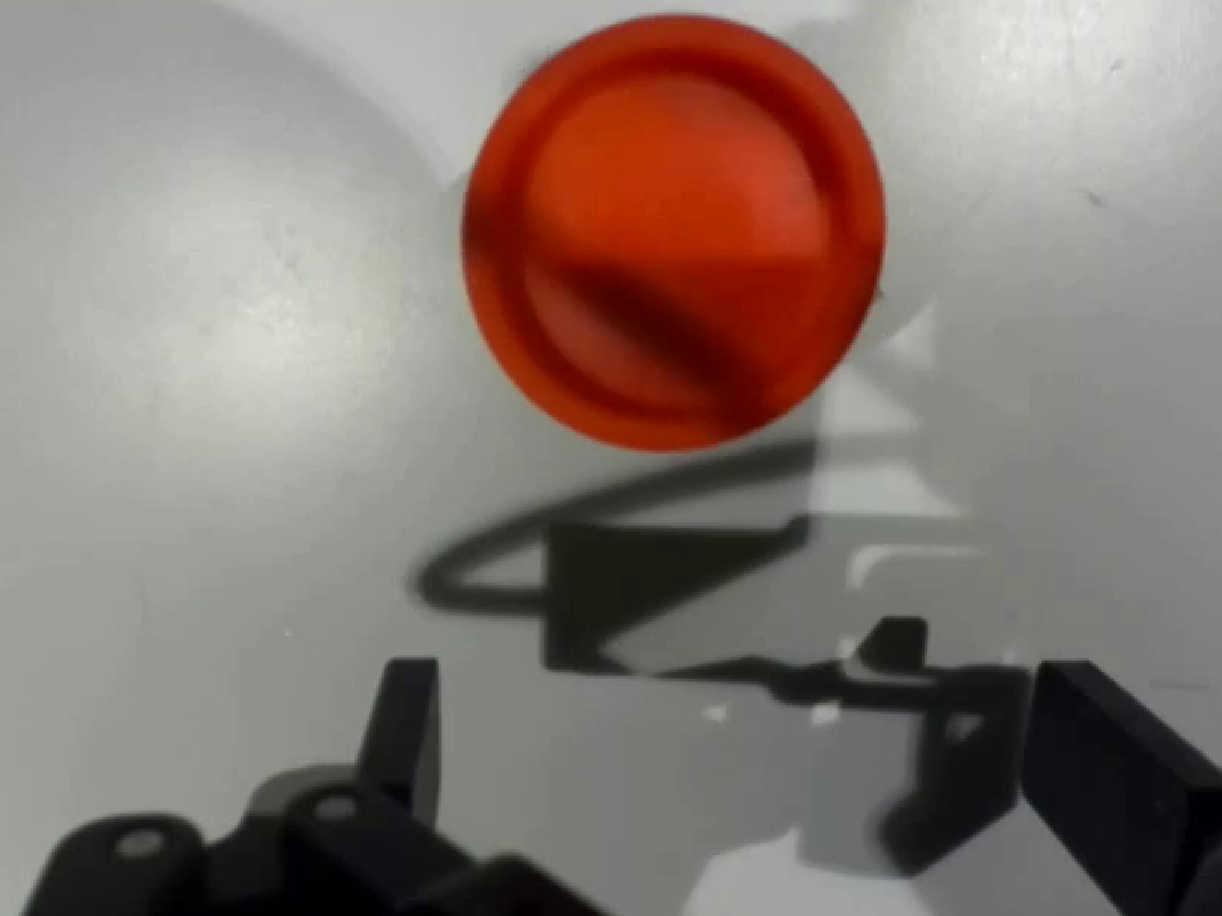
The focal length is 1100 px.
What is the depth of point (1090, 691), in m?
0.14
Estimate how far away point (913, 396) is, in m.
0.19
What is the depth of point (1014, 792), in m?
0.21
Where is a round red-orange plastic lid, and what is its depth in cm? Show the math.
Position in the image: (675, 225)
Edges: (461, 233), (885, 233)
Size in pixels = 885 - 461 = 424 px
True size ≈ 5.1 cm
Distance from the camera = focal length · true size / size in pixels = 1100 · 5.1 / 424 = 13.2 cm
